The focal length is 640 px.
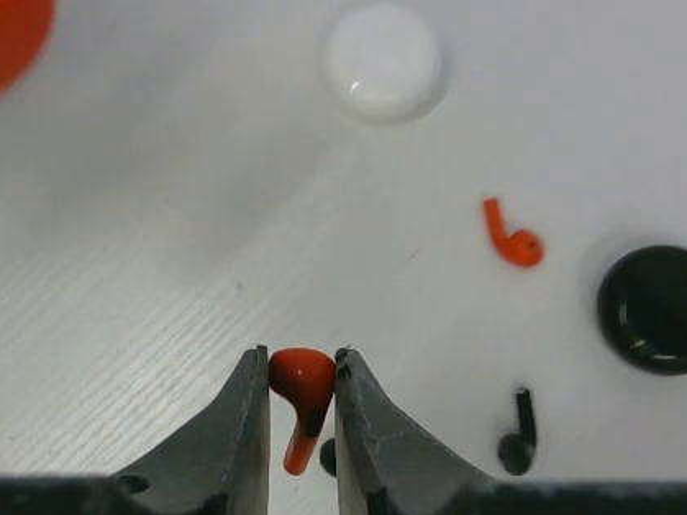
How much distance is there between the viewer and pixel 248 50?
28.3 cm

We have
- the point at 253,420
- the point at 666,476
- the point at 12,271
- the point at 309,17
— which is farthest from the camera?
the point at 309,17

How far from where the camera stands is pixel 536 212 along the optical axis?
26.4 cm

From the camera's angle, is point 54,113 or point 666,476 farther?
point 54,113

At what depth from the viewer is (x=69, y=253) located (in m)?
0.26

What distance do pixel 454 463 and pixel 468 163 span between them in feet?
0.66

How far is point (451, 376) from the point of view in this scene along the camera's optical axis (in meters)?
0.25

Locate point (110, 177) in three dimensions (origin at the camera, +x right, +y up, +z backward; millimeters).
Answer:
(-99, 34, -270)

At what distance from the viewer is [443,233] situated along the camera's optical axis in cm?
26.2

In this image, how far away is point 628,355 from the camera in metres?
0.24

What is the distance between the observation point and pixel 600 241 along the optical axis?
26.0 centimetres

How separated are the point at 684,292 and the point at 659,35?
0.12 meters

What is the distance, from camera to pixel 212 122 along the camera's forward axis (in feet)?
0.90

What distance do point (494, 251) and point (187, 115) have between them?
0.14m

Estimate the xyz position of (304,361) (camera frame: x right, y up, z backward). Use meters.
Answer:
(-0.009, -0.023, -0.141)

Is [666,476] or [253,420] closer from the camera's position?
[253,420]

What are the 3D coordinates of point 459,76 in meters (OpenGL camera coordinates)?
(0.049, 0.077, -0.278)

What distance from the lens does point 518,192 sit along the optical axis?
26.6 centimetres

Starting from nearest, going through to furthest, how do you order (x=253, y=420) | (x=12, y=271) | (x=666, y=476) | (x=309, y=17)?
(x=253, y=420) < (x=666, y=476) < (x=12, y=271) < (x=309, y=17)

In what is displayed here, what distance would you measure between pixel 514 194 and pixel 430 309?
0.06m

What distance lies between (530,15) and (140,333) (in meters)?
0.21

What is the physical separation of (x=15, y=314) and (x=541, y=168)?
22.5cm

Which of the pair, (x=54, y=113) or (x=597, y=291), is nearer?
(x=597, y=291)
